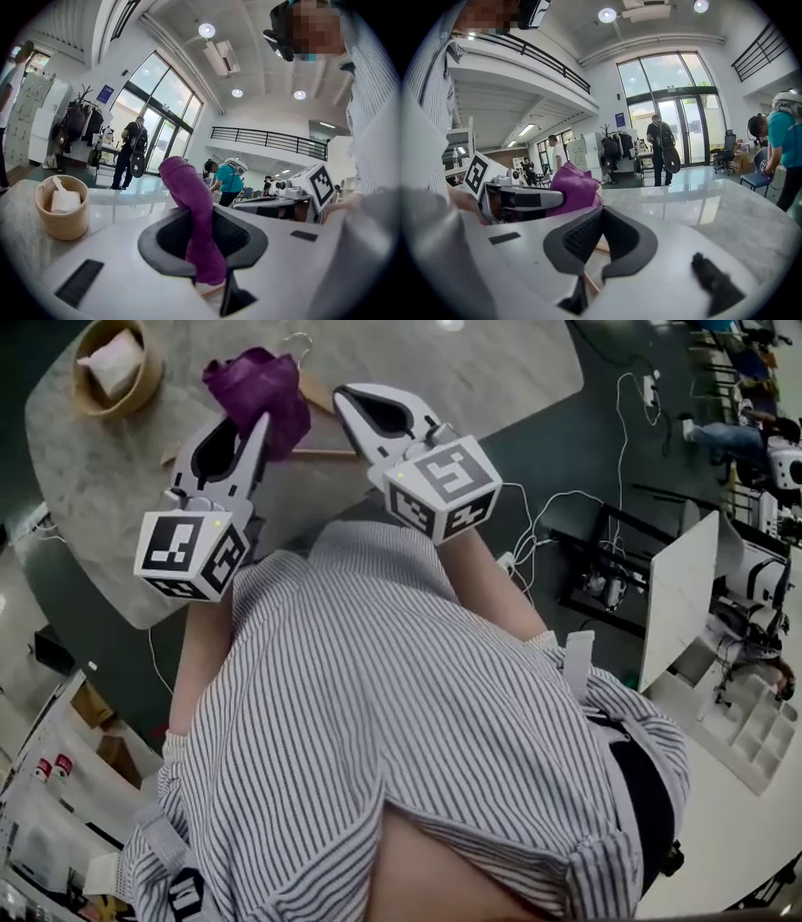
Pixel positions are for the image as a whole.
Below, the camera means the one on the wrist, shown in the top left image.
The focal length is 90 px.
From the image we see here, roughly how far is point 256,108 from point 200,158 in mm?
4471

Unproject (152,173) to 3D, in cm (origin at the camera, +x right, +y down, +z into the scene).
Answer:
(-194.5, 55.2, 359.5)

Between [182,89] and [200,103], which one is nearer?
[182,89]

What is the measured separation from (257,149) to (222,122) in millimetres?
2799

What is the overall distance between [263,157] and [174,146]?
14.250 feet

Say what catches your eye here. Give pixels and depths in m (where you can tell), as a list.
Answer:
- coat rack (81, 118)
- cloth (191, 206)
- doors (161, 145): 3.743 m

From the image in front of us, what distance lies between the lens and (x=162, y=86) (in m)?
3.015

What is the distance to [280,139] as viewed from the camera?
3752mm

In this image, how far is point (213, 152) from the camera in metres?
6.605

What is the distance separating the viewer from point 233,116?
17.668ft

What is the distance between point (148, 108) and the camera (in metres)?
2.916

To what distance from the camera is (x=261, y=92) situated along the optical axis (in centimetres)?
424.2

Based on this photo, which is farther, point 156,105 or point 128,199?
point 156,105

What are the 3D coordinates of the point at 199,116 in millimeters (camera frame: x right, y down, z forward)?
(-47, -2434, 5008)

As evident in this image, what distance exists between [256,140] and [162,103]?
464.2 cm

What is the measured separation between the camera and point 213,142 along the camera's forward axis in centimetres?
548.9

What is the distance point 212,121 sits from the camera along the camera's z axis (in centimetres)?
574.9

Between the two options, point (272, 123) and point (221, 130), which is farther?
point (221, 130)
